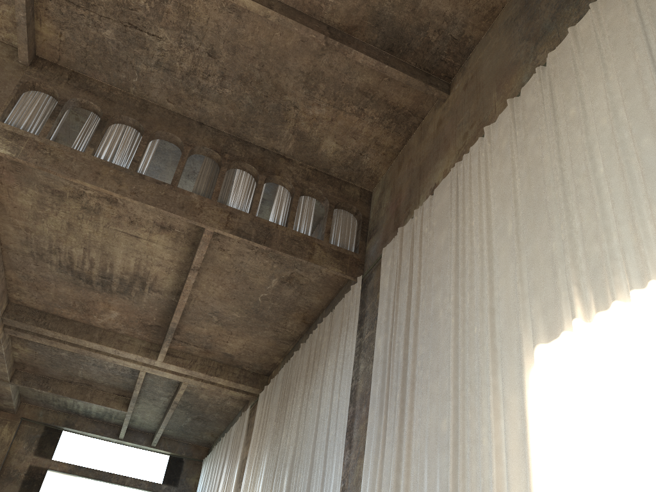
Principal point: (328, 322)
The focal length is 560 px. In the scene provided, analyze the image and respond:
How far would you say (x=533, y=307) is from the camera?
618cm

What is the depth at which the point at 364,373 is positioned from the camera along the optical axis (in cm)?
1087

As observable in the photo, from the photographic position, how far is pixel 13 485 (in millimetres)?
22816

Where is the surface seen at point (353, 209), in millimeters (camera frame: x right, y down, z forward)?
(618, -2741, 13739)

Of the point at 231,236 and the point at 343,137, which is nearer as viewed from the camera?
the point at 231,236

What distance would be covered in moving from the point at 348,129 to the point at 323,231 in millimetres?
2334

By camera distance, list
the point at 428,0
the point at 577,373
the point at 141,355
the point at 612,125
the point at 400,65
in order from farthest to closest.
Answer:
the point at 141,355, the point at 400,65, the point at 428,0, the point at 612,125, the point at 577,373

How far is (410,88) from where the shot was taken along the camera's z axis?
11536 mm

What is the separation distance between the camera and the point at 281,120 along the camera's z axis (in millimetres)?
12607

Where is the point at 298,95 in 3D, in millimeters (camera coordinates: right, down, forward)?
(-621, -4833, 11986)

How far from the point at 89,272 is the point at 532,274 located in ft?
39.5

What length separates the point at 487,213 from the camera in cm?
787

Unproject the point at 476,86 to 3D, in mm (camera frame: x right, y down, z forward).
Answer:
(2652, -4201, 10024)

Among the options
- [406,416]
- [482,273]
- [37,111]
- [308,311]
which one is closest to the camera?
[482,273]

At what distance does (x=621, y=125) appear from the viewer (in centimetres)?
582

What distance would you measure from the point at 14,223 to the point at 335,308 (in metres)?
7.88

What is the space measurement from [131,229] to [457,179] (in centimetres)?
769

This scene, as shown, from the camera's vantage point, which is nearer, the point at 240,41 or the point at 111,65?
the point at 240,41

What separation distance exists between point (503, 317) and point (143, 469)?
2001 inches

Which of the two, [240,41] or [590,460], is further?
[240,41]

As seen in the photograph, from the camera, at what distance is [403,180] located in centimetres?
1215

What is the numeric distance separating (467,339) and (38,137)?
920cm

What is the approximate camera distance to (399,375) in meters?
8.87
